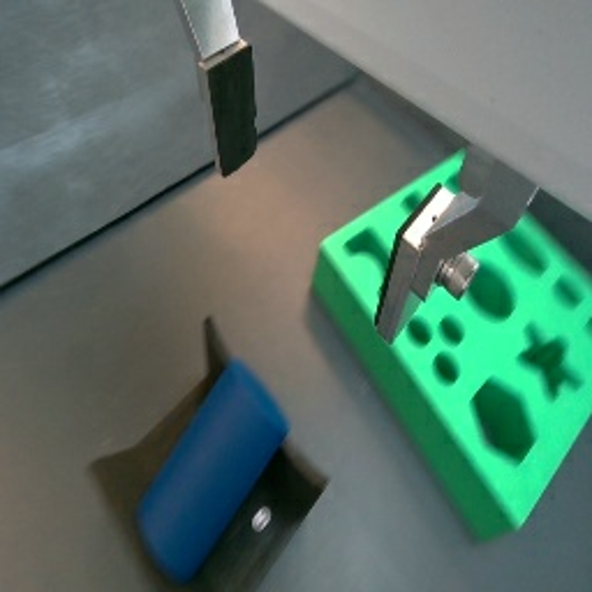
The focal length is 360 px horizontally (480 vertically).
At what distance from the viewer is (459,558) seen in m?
0.28

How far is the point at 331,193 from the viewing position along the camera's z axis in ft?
1.47

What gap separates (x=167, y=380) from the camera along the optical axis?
314 millimetres

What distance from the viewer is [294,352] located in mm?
345

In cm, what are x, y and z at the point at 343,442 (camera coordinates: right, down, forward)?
(4.7, 9.6, 31.3)

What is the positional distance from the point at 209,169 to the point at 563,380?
15.84 inches

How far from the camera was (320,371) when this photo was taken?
34.0 cm

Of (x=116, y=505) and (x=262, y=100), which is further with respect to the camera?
(x=262, y=100)

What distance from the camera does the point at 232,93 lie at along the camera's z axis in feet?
0.47

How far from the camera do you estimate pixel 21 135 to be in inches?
12.81

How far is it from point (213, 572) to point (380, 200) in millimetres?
356

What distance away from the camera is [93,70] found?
0.36 m

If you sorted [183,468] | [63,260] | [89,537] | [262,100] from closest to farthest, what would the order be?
[183,468] → [89,537] → [63,260] → [262,100]

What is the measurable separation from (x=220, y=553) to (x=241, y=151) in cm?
21.2

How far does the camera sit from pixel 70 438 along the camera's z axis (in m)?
0.28

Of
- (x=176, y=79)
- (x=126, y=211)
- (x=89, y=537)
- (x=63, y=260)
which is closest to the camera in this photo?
(x=89, y=537)

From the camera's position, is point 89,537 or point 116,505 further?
point 89,537

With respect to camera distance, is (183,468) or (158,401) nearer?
(183,468)

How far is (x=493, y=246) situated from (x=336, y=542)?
274 millimetres

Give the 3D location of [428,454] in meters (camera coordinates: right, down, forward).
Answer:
(0.120, 0.102, 0.308)

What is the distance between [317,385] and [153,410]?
144 mm

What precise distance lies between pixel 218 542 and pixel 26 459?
0.505 feet

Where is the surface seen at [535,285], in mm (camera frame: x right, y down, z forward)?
(249, -8, 362)
